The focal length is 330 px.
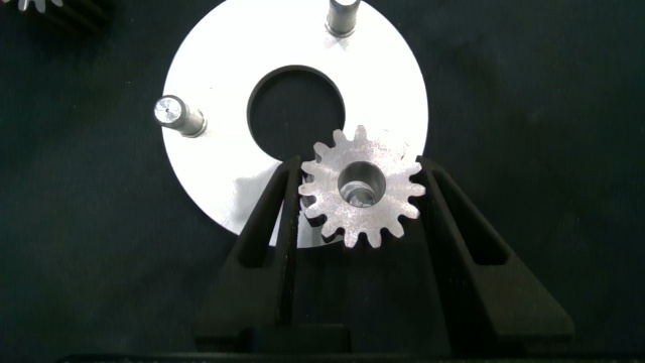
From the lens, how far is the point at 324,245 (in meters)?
0.175

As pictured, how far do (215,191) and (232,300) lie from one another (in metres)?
0.106

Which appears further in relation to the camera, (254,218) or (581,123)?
(581,123)

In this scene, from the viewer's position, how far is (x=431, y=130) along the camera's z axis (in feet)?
0.577

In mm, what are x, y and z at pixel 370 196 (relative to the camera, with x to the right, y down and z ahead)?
(15, 5, 112)

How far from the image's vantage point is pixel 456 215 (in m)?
0.094

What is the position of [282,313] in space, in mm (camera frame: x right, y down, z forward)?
(-10, 29, 72)

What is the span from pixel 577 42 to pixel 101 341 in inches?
11.98

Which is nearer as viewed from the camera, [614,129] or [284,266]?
[284,266]

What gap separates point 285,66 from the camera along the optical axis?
0.167 m

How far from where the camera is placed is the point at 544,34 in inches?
6.99

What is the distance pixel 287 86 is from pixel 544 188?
15.0 centimetres

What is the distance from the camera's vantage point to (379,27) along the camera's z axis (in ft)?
0.551

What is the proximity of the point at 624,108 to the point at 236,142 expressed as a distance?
8.30 inches

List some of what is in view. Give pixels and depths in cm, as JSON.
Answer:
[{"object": "white disc", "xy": [222, 111], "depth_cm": 16.6}]

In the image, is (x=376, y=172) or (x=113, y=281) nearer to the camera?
(x=376, y=172)

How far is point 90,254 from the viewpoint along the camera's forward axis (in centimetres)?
17.3

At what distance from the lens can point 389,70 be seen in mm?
168
